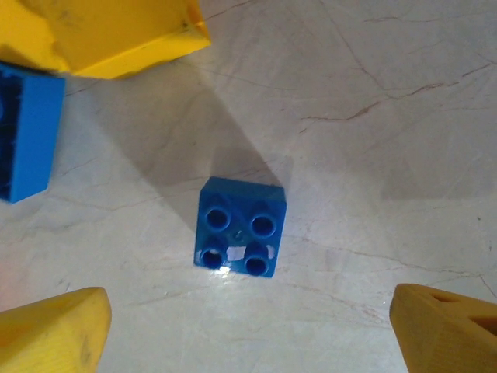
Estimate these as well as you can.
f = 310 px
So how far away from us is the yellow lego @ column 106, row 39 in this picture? I'd estimate 8.5 centimeters.
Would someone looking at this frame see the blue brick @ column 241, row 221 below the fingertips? No.
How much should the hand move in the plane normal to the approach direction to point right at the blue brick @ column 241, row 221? Shift it 0.3 centimeters left and 1.3 centimeters up.
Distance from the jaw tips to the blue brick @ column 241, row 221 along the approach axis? About 2.4 centimeters along the axis.
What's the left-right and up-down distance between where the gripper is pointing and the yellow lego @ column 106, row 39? That's 4.1 centimeters left and 7.2 centimeters up.
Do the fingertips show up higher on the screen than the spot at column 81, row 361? Yes.
